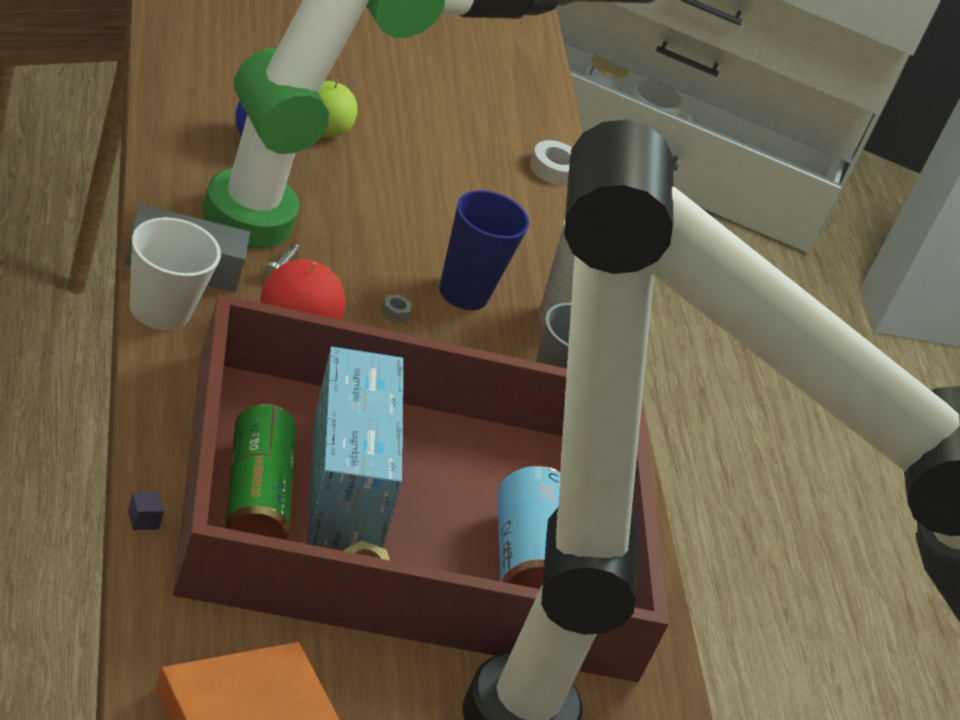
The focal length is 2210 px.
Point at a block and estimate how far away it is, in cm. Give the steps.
Location: (145, 510)
Edges: (146, 492), (146, 529)
Apparent size = 529 - 492 = 37 px
Real size ≈ 3.1 cm
Distance from the camera = focal length · real size / apparent size = 2210 · 3.1 / 37 = 185.2 cm
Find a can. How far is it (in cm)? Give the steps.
Location: (262, 472)
Edges: (231, 467), (292, 473)
Apparent size = √((292 - 231)² + (473 - 467)²) = 61 px
Real size ≈ 5.1 cm
Distance from the camera = focal length · real size / apparent size = 2210 · 5.1 / 61 = 184.8 cm
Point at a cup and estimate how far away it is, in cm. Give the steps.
Location: (480, 247)
Edges: (472, 309), (497, 193)
Apparent size = √((497 - 472)² + (309 - 193)²) = 119 px
Real size ≈ 11.6 cm
Distance from the camera = focal length · real size / apparent size = 2210 · 11.6 / 119 = 215.4 cm
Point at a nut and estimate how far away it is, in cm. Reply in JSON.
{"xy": [396, 308], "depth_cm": 214.7}
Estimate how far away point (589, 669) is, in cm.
185.4
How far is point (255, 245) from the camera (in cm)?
214.6
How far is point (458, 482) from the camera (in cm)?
198.3
